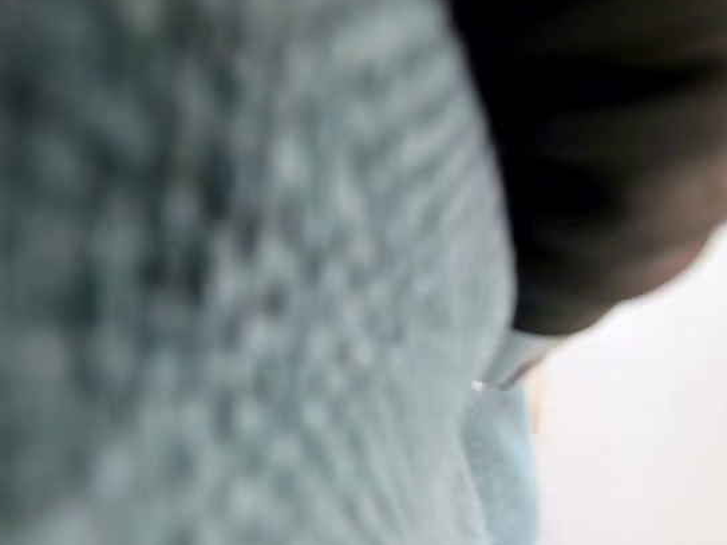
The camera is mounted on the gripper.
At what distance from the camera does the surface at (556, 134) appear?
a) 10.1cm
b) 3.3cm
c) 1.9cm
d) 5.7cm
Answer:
d) 5.7cm
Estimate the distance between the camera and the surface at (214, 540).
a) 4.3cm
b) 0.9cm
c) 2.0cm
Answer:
a) 4.3cm
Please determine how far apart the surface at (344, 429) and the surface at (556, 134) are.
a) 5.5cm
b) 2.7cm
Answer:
a) 5.5cm
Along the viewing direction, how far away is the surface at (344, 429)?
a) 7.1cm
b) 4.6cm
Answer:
a) 7.1cm
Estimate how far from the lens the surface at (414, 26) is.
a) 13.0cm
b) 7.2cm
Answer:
b) 7.2cm
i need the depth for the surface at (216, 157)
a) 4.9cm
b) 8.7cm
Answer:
a) 4.9cm
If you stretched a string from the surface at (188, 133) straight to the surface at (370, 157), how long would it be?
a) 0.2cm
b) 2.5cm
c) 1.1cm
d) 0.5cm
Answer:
b) 2.5cm
